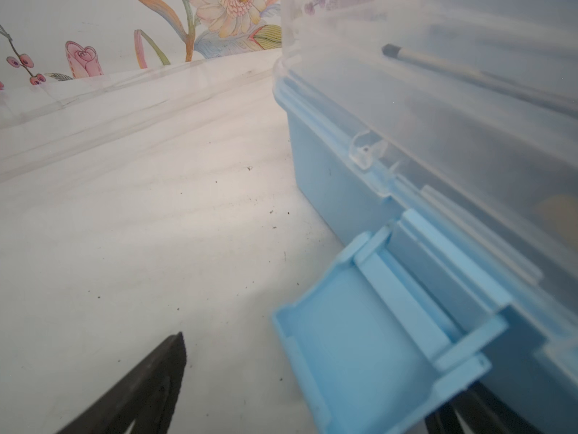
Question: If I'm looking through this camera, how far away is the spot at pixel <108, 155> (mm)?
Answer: 241mm.

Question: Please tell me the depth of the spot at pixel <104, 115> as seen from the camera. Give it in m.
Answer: 0.295m.

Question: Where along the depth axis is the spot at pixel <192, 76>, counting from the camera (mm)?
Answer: 347mm.

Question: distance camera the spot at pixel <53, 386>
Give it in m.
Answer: 0.122m.

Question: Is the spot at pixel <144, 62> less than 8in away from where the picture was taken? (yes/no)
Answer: No.

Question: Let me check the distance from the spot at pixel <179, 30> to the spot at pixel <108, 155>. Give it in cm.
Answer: 27.4cm.

